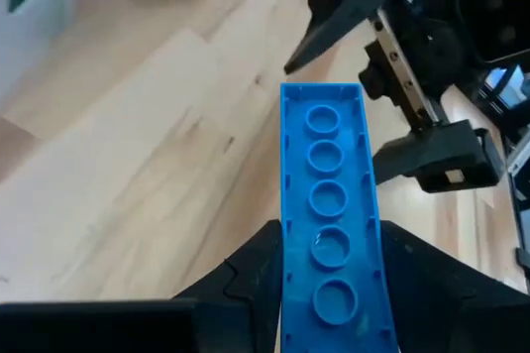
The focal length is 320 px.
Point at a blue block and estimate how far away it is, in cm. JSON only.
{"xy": [338, 323], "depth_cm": 8.6}
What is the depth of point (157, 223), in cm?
18.8
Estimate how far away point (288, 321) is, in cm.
8.8
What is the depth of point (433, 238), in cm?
34.2
